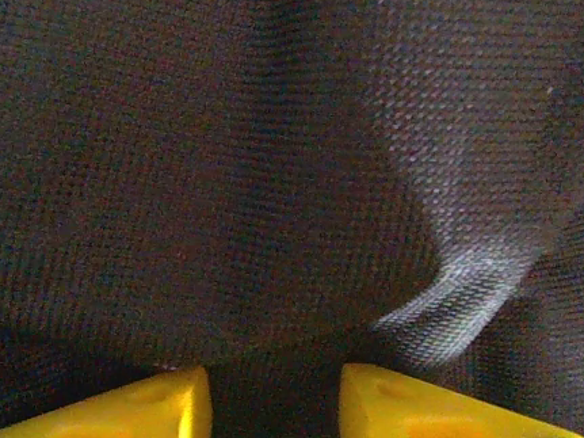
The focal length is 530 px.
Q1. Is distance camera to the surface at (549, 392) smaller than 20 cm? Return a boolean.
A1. true

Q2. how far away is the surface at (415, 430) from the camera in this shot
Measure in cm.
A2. about 7.2 cm

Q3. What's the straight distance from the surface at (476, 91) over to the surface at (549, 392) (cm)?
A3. about 5.9 cm

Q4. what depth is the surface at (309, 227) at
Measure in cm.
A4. about 8.2 cm

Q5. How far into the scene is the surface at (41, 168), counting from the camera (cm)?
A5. about 7.4 cm

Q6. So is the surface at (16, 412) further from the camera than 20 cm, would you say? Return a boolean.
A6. false

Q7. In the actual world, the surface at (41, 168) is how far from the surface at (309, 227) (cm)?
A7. about 4.0 cm

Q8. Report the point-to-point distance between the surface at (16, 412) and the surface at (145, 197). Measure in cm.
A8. about 4.0 cm

